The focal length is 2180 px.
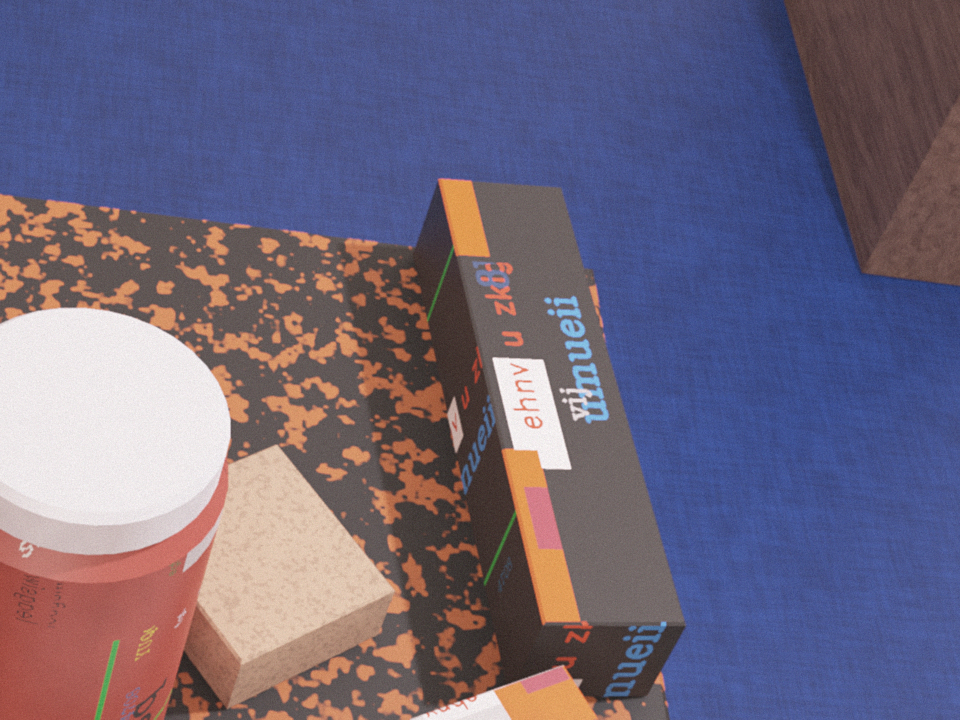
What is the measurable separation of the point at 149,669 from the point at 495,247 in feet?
0.744

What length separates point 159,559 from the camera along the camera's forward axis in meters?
0.507

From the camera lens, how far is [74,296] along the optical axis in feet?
2.318

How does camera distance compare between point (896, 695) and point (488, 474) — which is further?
point (896, 695)

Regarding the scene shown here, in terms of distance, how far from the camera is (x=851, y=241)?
198.5cm

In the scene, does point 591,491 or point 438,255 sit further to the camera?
point 438,255

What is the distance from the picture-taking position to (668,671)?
62.76 inches

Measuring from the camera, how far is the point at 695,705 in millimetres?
1579

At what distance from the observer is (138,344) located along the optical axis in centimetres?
52.5

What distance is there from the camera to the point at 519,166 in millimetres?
1934

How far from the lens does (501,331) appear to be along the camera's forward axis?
27.24 inches

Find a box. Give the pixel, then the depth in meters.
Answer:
(279, 584), 0.620 meters

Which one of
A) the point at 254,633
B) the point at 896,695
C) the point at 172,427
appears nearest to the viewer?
the point at 172,427

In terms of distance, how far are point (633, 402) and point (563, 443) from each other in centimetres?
111.0

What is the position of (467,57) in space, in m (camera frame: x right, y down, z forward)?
(-0.012, -0.281, 2.020)

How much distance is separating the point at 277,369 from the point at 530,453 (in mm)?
98

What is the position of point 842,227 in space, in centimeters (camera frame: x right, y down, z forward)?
(33.2, -12.2, 199.5)

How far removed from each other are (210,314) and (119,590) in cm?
22.3
